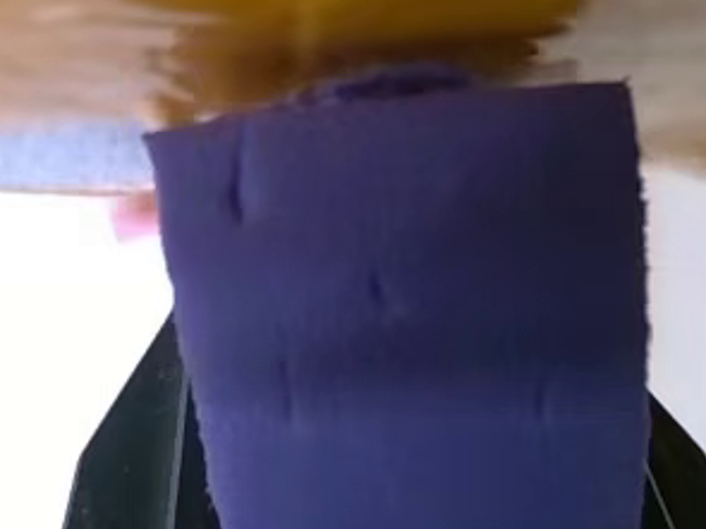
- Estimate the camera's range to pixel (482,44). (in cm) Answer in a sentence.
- From the lens, pixel (482,44) is about 6.6 cm away.
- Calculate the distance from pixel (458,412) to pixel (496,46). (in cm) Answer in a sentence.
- The direct distance between pixel (458,412) and pixel (496,46) works out to 2.6 cm.
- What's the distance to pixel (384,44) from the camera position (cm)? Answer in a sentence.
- From the lens, pixel (384,44) is about 6.5 cm away.
